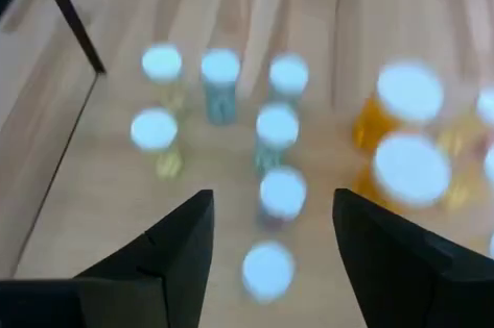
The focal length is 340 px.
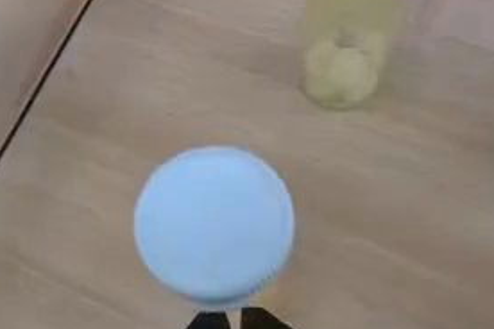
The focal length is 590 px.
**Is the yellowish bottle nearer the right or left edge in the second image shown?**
right

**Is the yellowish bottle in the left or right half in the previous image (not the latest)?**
left

